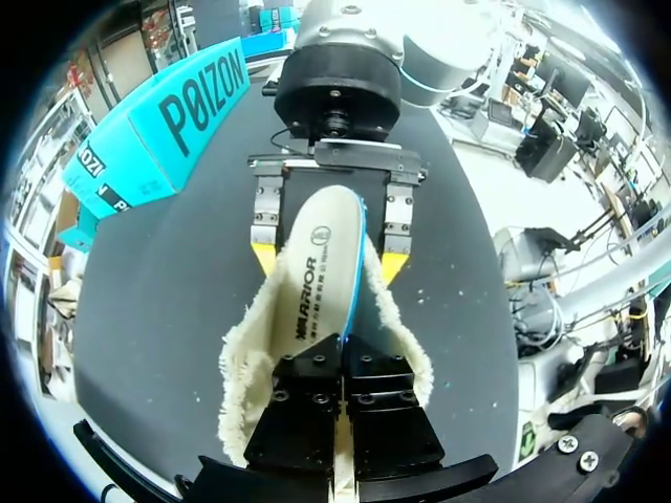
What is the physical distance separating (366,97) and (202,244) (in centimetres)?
21.1

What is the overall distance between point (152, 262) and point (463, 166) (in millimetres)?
1797

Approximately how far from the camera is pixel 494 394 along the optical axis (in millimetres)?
151

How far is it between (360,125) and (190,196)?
0.24m

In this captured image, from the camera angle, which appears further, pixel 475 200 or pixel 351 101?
pixel 475 200

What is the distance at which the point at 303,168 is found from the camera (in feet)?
0.50

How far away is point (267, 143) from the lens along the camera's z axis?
11.11 inches

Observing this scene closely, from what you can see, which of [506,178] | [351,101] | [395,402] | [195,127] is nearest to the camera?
[395,402]

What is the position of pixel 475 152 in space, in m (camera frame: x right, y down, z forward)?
(1.149, -0.900, 1.493)

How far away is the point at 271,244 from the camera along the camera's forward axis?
0.16 m

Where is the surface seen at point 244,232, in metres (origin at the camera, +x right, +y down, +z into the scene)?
(-0.101, -0.026, 0.216)

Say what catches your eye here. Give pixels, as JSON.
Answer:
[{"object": "shoe", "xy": [244, 367]}, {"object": "shoebox", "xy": [157, 127]}]

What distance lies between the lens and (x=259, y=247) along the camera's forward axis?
15.7cm

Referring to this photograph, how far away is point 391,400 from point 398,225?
0.12m

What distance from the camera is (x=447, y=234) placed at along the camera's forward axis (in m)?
0.23

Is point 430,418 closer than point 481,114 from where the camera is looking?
Yes

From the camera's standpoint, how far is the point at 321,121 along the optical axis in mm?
120

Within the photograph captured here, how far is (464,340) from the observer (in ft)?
0.58
